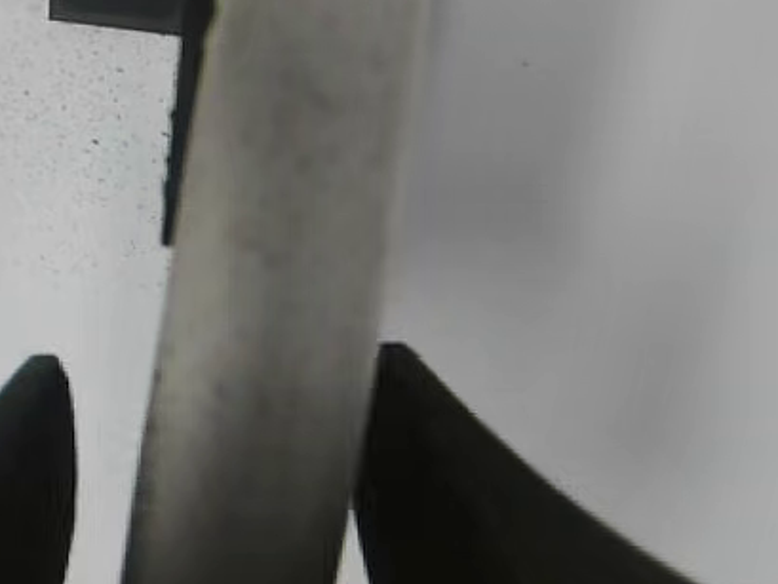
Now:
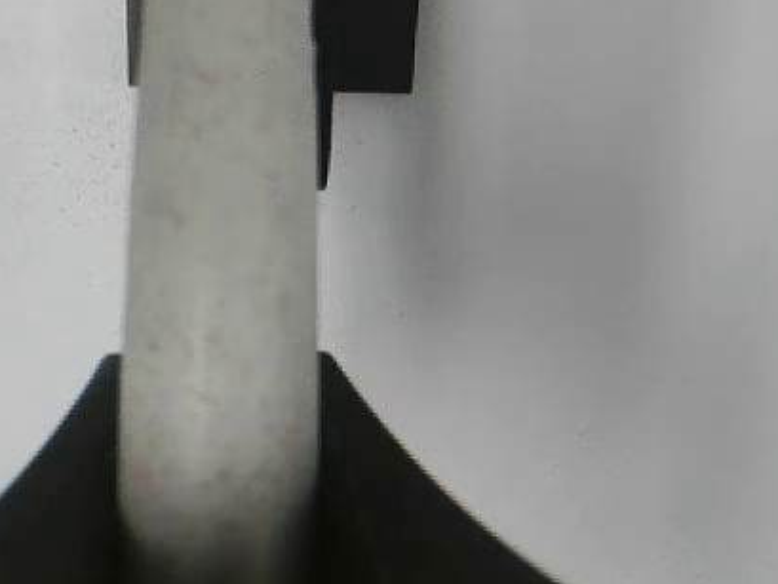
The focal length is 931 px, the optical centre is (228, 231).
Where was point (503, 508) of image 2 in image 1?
hidden
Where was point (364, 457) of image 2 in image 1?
on the gripper
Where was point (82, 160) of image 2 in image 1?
out of view
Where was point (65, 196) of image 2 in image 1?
out of view
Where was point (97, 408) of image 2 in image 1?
on the gripper
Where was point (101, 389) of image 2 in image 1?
on the gripper
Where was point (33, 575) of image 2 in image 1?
on the gripper
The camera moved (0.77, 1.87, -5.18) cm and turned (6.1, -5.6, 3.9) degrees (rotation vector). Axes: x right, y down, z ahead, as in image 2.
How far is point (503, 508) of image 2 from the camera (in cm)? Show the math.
Same point in image 1: hidden, so can't triangulate
Depth ≈ 30.1 cm
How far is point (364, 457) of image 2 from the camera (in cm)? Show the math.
Same point in image 1: it moves with the camera, so can't triangulate
Depth ≈ 9.0 cm
